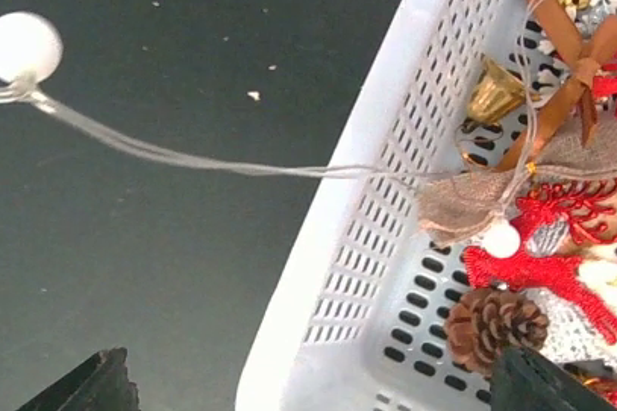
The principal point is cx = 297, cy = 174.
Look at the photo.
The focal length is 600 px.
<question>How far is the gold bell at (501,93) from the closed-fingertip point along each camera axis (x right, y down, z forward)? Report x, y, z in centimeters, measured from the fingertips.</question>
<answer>9.4, -7.2, 18.5</answer>
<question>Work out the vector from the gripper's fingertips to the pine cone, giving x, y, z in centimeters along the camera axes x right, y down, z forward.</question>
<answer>8.0, 2.9, 15.9</answer>
